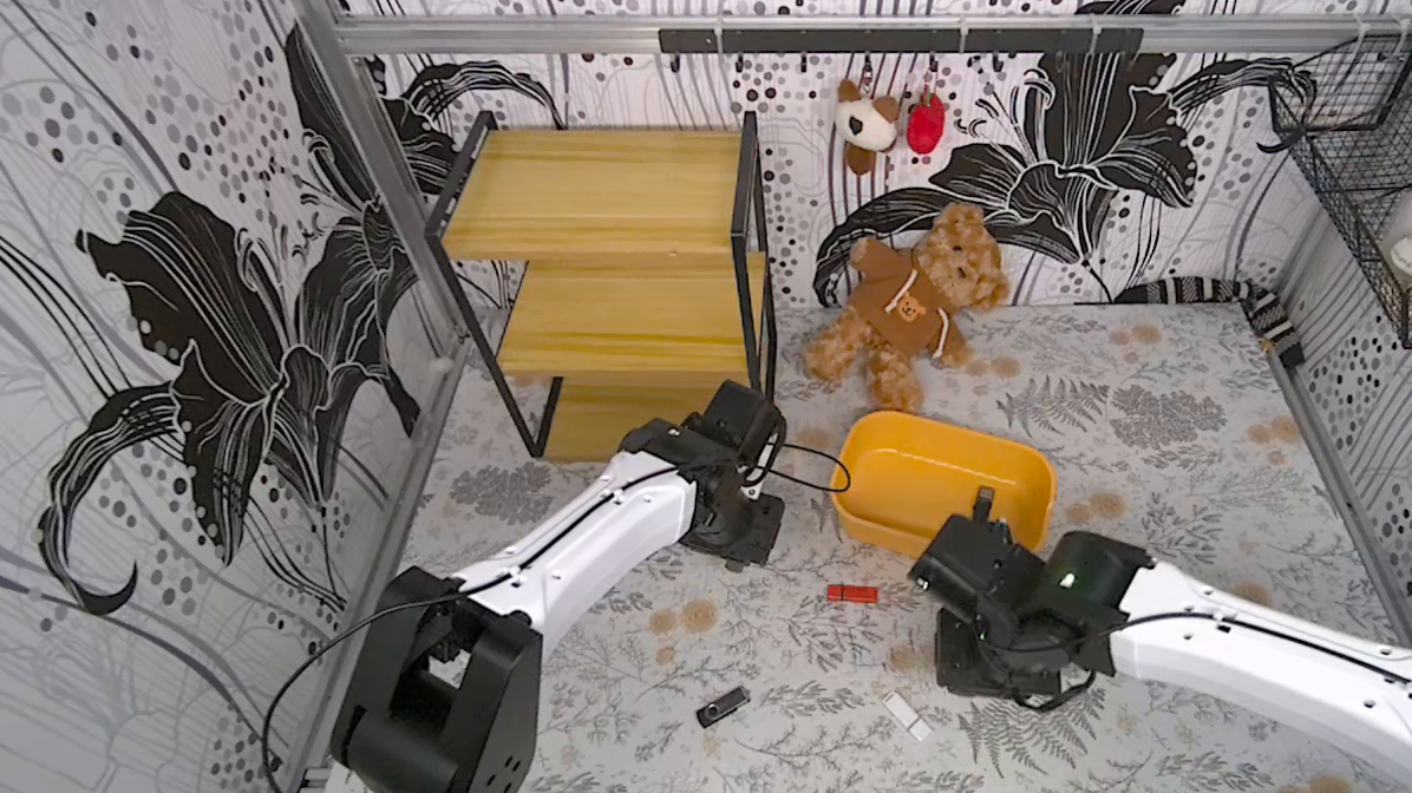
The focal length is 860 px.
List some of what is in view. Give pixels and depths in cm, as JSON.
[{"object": "black silver swivel usb drive", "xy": [736, 699], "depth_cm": 88.2}, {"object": "hanging red plush toy", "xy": [926, 120], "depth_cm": 96.0}, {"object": "hanging plush dog toy", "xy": [868, 126], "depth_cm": 96.2}, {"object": "striped black white plush tail", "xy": [1270, 313], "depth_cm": 122.9}, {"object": "black hook rail", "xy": [671, 40], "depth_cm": 91.9}, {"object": "brown teddy bear", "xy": [913, 307], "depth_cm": 112.2}]
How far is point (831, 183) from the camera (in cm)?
112.1
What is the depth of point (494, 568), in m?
0.498
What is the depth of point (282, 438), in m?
0.887
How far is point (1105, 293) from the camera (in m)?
1.260
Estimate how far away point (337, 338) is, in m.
0.983
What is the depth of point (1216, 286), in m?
1.218
